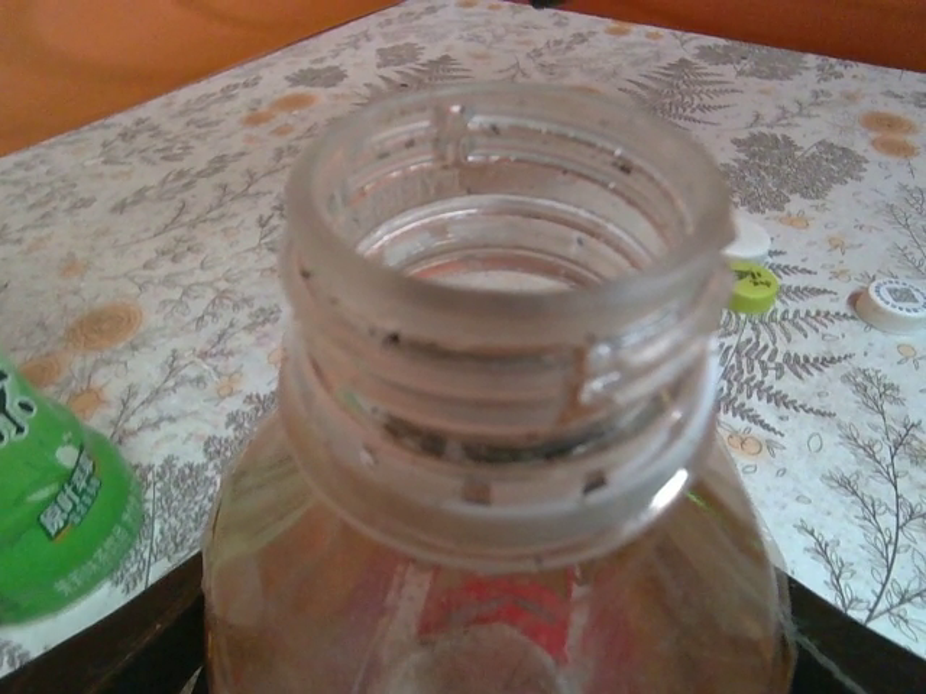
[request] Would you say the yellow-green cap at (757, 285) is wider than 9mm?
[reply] yes
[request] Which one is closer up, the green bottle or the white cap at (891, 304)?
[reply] the green bottle
